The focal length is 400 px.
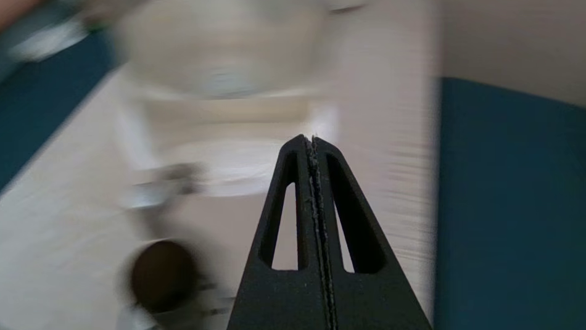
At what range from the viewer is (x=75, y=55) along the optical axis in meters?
1.336

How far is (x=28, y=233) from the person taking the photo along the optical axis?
0.551 metres

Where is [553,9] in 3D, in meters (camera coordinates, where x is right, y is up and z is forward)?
(0.730, 0.437, 1.142)

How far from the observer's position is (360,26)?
965 millimetres

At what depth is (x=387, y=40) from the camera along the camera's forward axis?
3.044ft

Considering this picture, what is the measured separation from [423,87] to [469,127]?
43.0cm

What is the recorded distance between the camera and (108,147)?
671 millimetres

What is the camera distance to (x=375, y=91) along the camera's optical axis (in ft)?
2.646

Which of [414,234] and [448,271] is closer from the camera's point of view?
[414,234]

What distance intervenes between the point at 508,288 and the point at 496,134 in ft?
1.578

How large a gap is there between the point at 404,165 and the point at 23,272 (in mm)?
598

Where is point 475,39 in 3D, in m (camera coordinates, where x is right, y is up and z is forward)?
(0.561, 0.387, 1.250)

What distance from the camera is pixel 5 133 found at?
1070 mm

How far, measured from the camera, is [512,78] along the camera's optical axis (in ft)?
4.318

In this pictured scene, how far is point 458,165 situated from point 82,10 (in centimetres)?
135.6

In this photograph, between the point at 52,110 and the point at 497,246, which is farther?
the point at 52,110

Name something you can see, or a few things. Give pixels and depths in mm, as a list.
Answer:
- cup [160, 274]: 364 mm

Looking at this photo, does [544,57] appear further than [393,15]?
Yes
